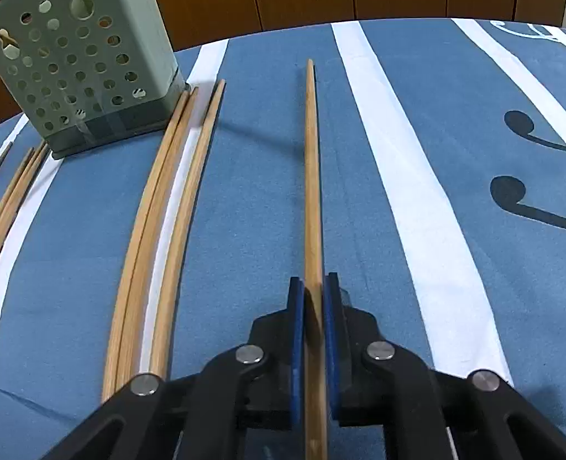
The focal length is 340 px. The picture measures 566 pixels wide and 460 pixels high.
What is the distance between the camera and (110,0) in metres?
0.144

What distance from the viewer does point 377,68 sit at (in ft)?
0.742

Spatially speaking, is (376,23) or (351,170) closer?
(351,170)

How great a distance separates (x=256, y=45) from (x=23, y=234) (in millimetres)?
255

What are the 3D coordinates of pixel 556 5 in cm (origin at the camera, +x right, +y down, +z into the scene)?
(133.5, -109.2, 97.7)

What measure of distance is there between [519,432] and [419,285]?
0.268ft

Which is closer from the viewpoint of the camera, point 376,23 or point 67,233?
point 67,233

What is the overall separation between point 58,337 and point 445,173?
21.4cm

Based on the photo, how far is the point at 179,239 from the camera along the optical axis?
0.518ft

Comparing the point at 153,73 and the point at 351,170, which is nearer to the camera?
the point at 351,170

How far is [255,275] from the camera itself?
14.3 cm

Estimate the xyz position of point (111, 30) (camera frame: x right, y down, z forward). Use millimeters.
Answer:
(-107, -117, 160)

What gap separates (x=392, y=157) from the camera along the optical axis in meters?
0.169

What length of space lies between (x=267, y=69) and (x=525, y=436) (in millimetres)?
272

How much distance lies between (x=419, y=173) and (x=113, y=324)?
0.535 ft

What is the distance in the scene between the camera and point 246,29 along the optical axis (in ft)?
3.824

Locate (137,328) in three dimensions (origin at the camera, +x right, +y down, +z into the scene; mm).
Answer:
(-64, 43, 134)

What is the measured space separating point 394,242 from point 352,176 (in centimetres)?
4.4

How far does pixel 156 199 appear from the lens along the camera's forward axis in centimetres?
17.6

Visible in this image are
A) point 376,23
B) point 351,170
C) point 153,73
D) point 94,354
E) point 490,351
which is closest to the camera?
point 490,351

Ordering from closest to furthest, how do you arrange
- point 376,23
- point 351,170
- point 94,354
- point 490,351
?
point 490,351 < point 94,354 < point 351,170 < point 376,23

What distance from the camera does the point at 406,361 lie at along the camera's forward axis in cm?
7.0

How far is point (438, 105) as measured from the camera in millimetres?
189
